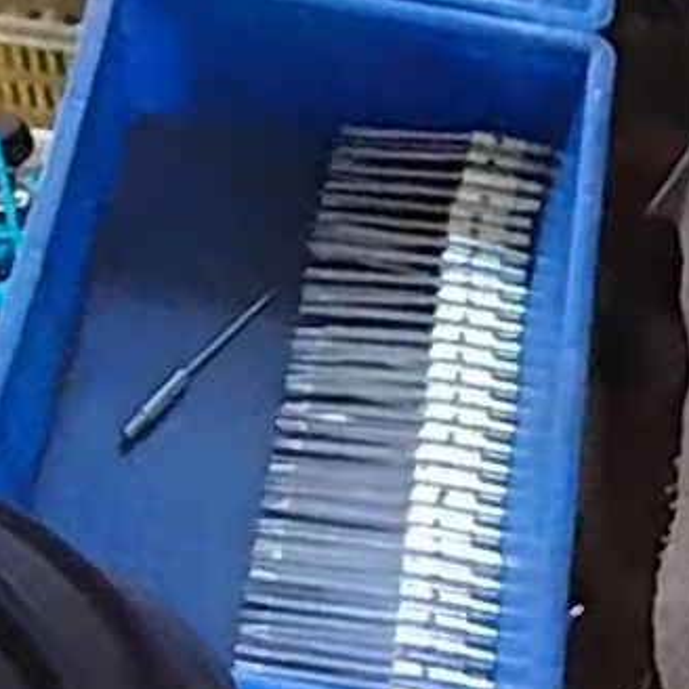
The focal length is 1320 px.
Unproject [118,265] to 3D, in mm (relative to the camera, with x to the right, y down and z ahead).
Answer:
(-140, -49, 811)

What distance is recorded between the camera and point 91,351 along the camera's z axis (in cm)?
78.7

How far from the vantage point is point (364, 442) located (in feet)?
2.459

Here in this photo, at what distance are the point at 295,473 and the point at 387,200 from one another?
0.593ft

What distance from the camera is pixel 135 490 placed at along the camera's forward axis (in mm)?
751

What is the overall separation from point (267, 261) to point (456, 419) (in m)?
0.161

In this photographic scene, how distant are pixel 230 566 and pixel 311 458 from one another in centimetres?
7.6

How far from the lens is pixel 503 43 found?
2.550 ft

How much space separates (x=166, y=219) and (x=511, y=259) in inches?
8.42

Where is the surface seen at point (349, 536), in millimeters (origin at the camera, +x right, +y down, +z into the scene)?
(3, 104, 720)

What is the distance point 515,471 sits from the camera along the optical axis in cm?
74.3

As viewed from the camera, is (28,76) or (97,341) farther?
(28,76)

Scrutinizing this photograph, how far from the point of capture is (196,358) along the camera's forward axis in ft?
2.612

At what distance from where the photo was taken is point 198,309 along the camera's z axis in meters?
0.808

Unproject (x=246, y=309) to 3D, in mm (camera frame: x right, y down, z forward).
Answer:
(-60, -21, 810)

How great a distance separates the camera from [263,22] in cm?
79.0

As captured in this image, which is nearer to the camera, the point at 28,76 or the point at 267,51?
the point at 267,51

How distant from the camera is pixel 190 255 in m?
0.816

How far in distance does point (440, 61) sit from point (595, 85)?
98 millimetres

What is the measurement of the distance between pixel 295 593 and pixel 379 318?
0.173m
